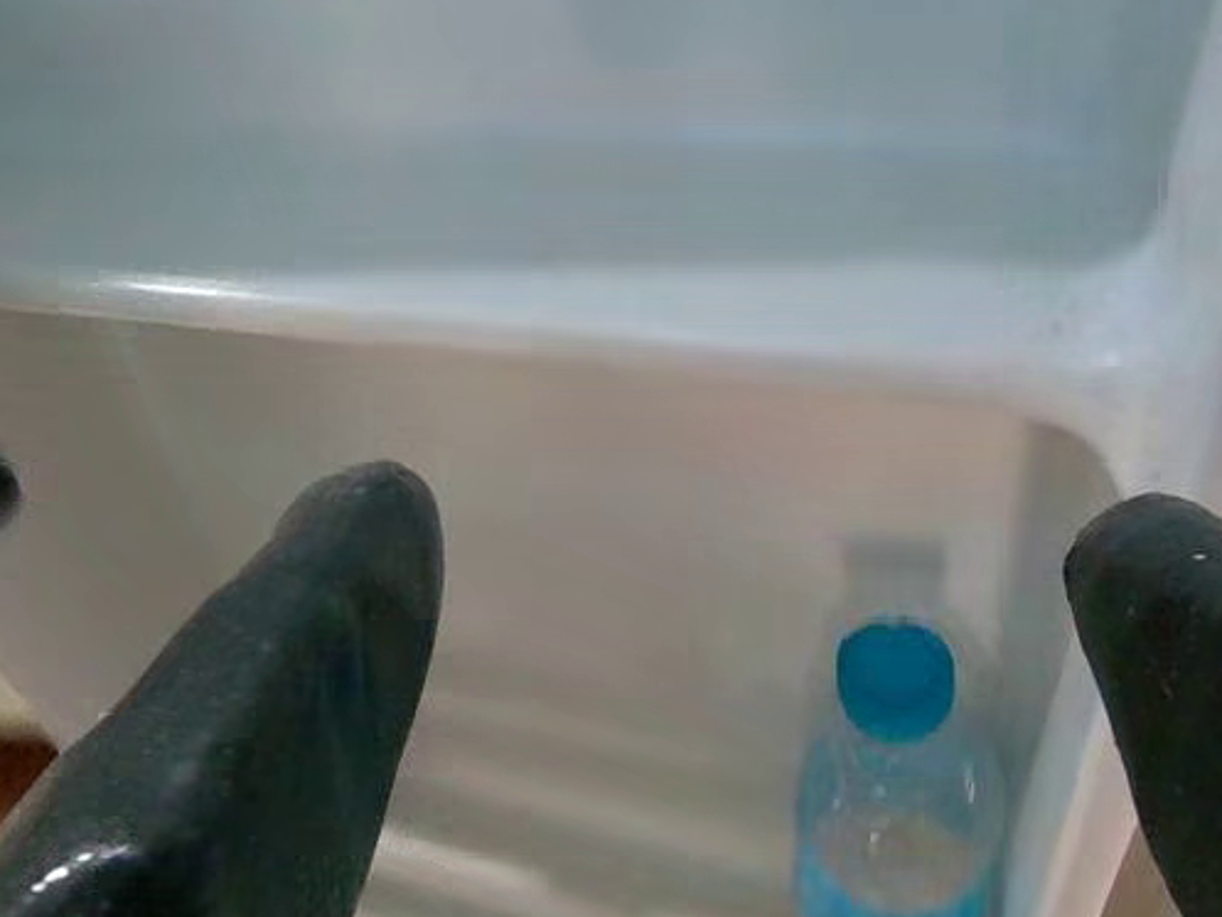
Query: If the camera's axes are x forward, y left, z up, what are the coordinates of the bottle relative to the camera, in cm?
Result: [25.7, -5.5, -7.7]
